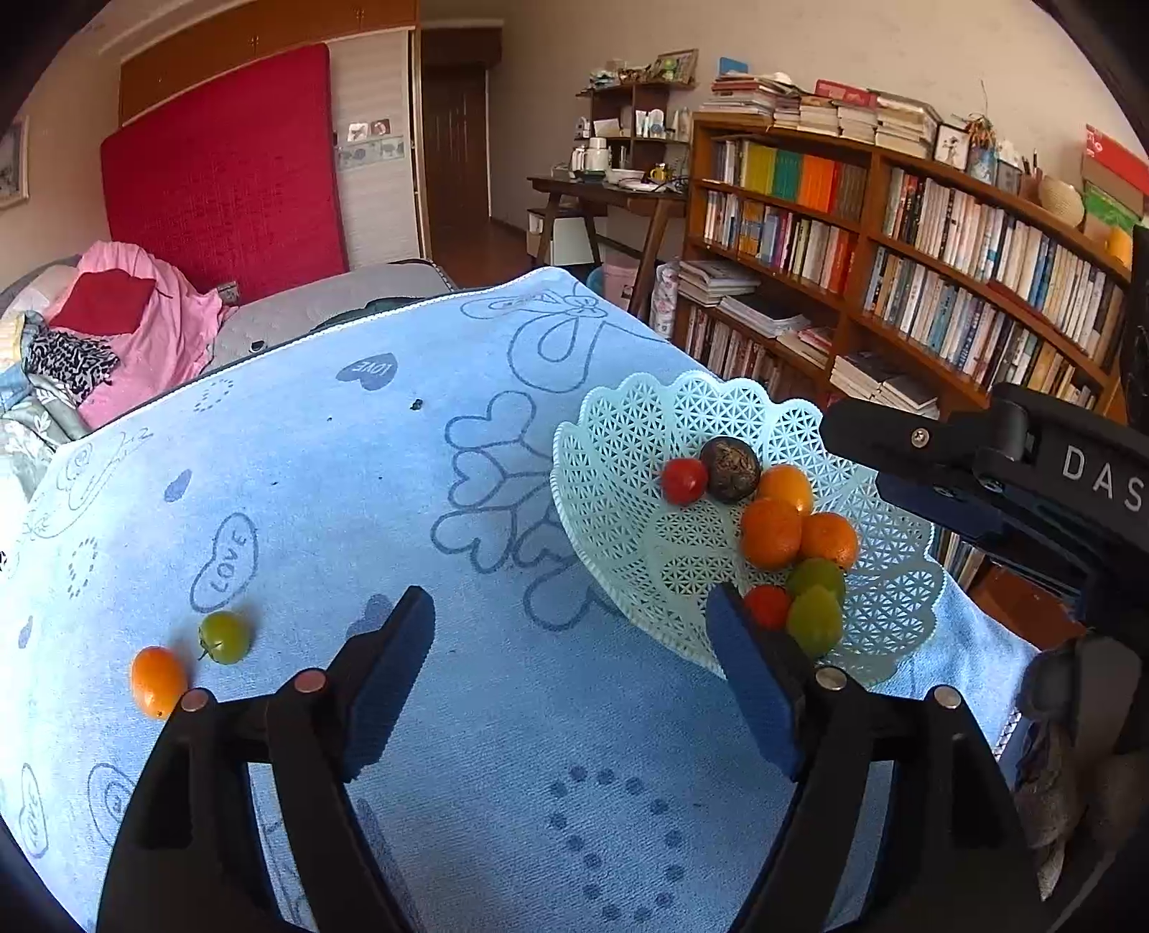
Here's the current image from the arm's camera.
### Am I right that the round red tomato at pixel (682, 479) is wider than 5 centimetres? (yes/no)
No

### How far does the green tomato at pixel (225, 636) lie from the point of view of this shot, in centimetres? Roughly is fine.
16 centimetres

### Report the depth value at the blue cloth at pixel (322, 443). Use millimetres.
307 millimetres

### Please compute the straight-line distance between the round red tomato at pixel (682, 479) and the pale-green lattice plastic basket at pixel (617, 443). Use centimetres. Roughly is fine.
4 centimetres

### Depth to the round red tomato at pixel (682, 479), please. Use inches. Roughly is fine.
10 inches

